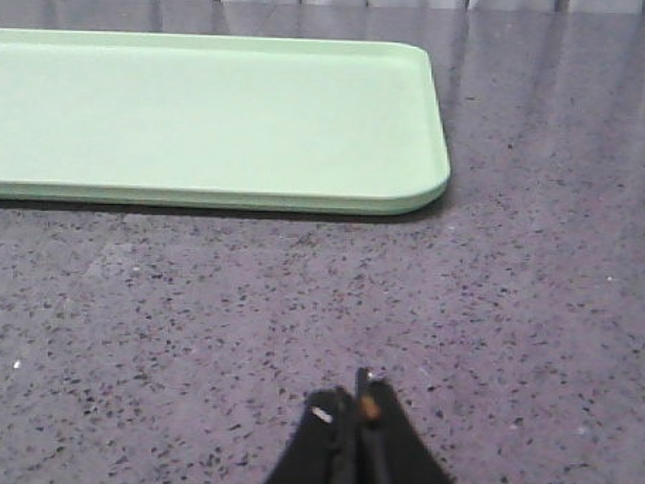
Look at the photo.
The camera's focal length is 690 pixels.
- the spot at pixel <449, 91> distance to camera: 19 in.
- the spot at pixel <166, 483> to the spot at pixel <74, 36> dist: 18 in.
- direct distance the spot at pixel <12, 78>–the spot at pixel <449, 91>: 12 in.
